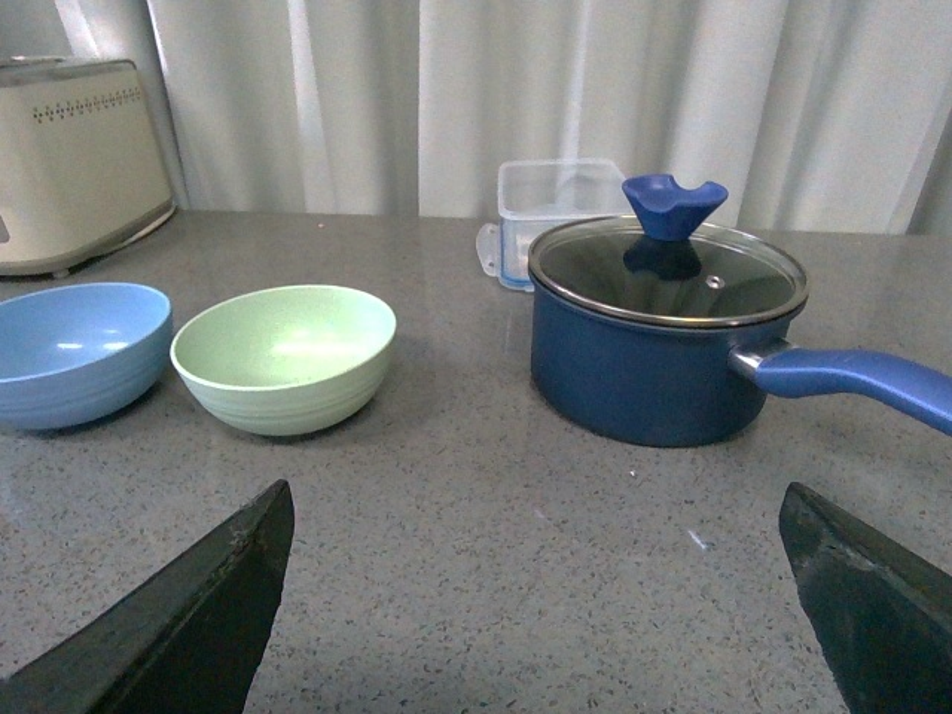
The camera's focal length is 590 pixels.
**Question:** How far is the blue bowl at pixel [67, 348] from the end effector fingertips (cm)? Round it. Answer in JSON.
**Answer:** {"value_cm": 43}

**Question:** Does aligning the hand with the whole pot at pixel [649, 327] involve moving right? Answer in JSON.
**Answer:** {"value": true}

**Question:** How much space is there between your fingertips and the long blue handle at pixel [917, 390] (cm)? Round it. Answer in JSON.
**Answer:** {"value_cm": 22}

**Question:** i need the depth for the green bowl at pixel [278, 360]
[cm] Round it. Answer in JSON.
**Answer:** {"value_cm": 42}

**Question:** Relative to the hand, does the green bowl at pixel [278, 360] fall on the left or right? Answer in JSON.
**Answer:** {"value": "left"}

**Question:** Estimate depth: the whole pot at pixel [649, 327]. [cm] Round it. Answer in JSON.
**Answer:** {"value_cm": 31}

